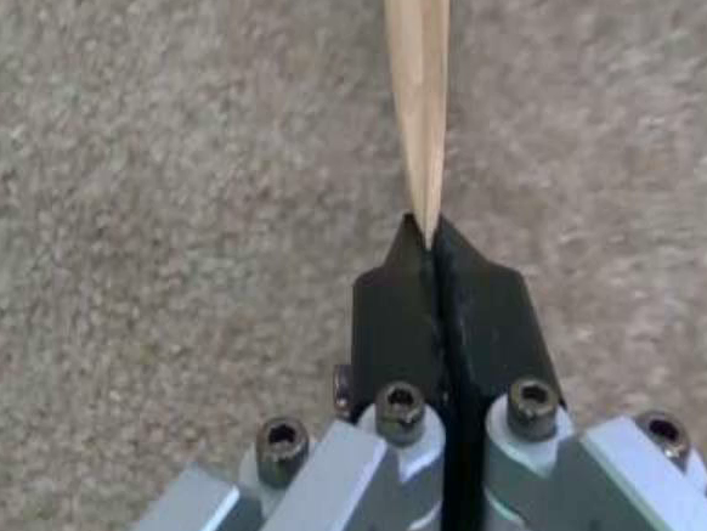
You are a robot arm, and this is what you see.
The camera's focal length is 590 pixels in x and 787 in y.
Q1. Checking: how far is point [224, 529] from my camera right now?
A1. 0.075 m.

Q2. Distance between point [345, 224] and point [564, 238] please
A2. 0.057 m.

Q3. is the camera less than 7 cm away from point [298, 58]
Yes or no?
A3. No.

